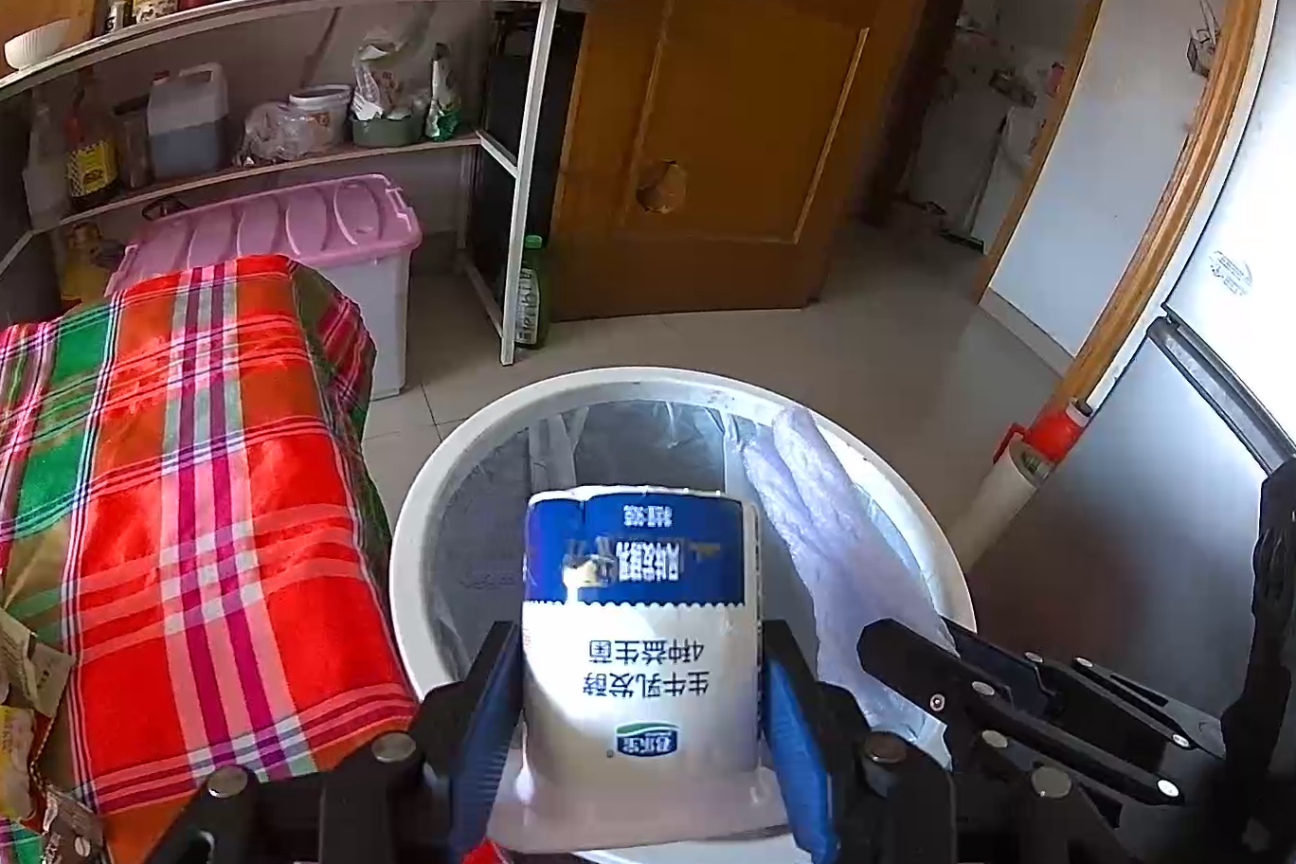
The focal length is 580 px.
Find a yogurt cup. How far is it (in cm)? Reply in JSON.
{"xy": [640, 639], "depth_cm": 9.3}
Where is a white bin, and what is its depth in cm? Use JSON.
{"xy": [942, 557], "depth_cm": 24.3}
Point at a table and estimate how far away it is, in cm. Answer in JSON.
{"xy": [171, 496], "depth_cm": 18.5}
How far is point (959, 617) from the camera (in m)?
0.219
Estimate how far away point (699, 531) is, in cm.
10.0
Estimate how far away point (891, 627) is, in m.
0.153
